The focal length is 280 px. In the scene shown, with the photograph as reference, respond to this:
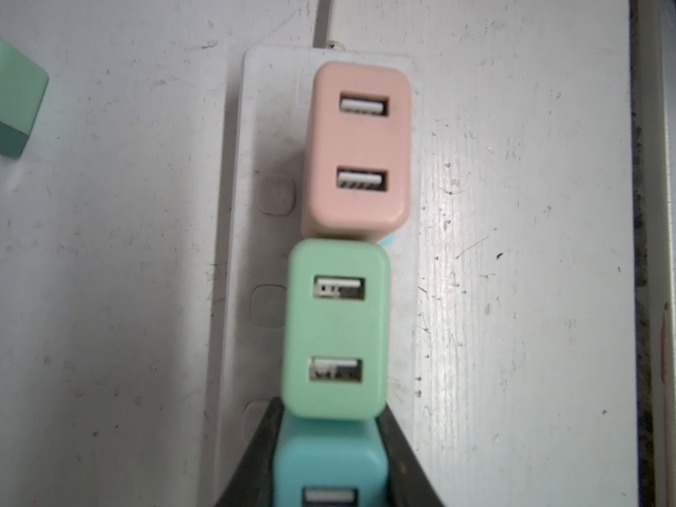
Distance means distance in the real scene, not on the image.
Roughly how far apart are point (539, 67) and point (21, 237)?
281mm

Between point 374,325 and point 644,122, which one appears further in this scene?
point 644,122

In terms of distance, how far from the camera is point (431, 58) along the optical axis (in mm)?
153

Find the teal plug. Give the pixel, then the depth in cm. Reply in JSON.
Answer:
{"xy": [331, 461], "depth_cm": 6.4}

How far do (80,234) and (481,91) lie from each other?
0.219m

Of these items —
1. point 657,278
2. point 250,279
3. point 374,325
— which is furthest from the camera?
point 657,278

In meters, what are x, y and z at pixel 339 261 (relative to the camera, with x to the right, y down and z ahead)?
(0.000, 0.002, 0.070)

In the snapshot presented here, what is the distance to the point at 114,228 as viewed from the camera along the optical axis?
13.9 centimetres

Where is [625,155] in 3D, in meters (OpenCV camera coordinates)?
(0.154, -0.049, 0.158)

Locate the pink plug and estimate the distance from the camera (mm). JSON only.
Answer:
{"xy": [357, 149], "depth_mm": 70}

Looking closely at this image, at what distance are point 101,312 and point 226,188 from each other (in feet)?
0.277

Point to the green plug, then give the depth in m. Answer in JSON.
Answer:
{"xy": [335, 328], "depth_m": 0.069}

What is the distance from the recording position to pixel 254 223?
114 millimetres

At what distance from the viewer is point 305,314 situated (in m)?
0.069

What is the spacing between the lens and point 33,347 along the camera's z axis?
0.442 feet

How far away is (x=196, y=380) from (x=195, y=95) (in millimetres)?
136

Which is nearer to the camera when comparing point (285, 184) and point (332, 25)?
point (285, 184)

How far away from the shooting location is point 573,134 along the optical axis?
15.6cm

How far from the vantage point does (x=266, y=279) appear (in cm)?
11.4

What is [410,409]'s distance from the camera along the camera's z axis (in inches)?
4.58
